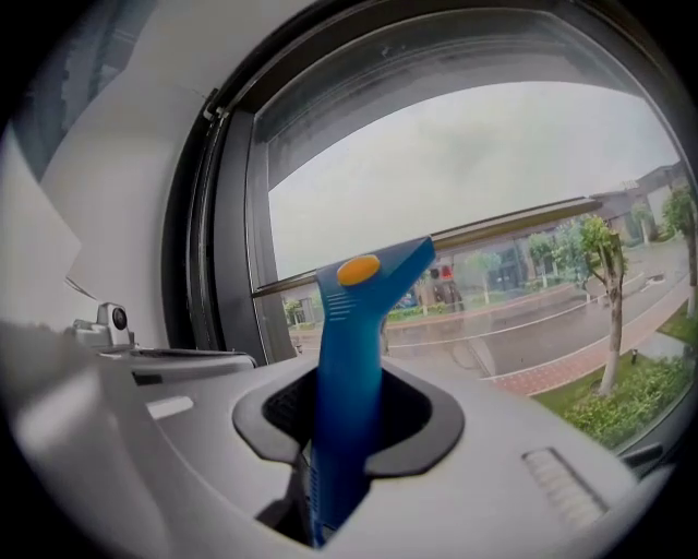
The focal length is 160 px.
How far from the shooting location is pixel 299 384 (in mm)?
65

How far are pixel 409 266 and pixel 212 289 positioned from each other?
0.227m

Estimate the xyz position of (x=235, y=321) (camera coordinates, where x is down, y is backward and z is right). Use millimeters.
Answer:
(61, -191, -157)

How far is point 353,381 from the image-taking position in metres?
0.067

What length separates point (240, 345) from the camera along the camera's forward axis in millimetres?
189

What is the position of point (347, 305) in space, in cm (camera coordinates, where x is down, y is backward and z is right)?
(1.7, -9.4, -0.2)

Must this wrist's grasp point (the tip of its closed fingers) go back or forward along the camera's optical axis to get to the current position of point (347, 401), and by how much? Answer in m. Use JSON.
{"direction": "back", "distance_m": 0.044}

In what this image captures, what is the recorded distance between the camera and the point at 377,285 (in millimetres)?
100

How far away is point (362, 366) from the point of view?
0.072m

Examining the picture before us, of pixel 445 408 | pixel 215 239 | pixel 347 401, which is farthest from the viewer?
pixel 215 239

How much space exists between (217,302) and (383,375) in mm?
214

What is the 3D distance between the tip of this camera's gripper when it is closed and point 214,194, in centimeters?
27.2

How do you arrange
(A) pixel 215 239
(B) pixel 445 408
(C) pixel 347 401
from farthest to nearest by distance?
(A) pixel 215 239
(C) pixel 347 401
(B) pixel 445 408

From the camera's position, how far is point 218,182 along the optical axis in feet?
0.620

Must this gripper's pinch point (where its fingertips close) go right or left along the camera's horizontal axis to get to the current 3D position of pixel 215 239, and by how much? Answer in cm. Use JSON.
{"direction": "left", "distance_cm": 17.7}

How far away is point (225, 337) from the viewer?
173mm

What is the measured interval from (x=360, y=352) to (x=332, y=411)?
3.1 centimetres

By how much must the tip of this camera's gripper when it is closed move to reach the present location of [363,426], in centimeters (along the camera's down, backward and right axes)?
(1.3, 4.9, 1.2)

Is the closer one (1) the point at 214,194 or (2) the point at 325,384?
(2) the point at 325,384

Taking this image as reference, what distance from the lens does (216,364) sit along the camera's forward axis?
71 millimetres

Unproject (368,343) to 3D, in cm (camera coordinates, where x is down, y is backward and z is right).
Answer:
(3.4, -7.9, 0.8)

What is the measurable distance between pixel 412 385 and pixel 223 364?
101 millimetres

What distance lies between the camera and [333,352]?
7.8cm

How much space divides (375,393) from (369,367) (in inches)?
0.52

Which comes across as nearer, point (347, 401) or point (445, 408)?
point (445, 408)

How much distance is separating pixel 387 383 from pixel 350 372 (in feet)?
0.065

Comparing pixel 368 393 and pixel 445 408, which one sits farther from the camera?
pixel 368 393
